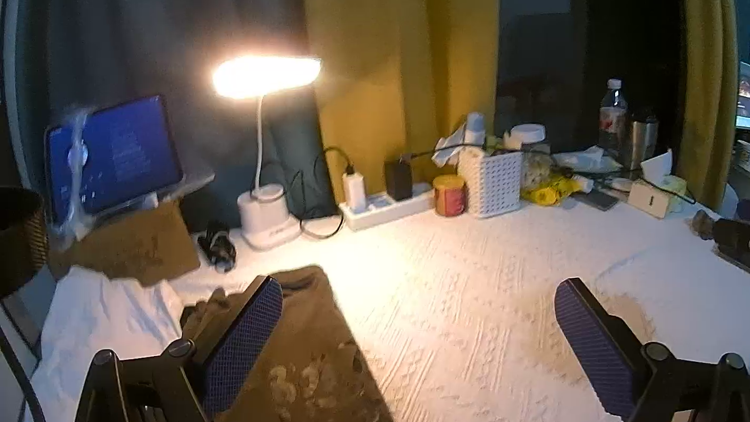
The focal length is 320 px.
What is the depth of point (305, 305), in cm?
34.8
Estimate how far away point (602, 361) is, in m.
0.072
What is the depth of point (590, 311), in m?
0.084
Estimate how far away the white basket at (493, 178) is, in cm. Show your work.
True span: about 10.2 cm
Edges: (465, 182), (520, 185)
Span in the image = sqrt((520 - 465)^2 + (185 - 182)^2) = 55 px
Depth = focal length * true span / span in the image = 320 * 10.2 / 55 = 59.3 cm
